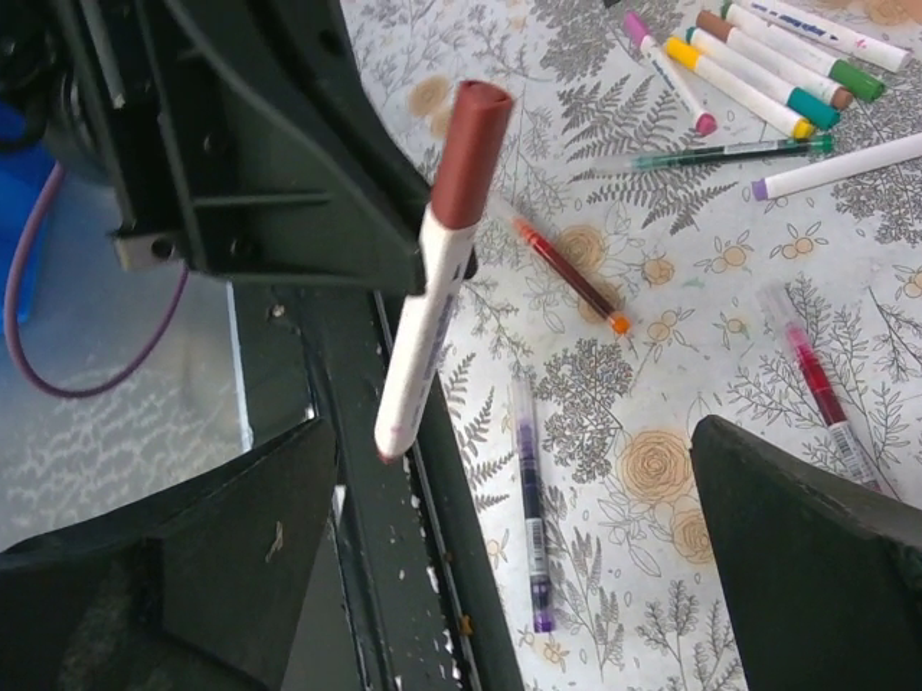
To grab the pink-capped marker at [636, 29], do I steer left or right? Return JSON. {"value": "right"}
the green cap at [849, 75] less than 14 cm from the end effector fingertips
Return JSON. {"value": false}
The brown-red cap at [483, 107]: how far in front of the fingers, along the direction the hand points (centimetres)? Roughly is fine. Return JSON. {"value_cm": 3}
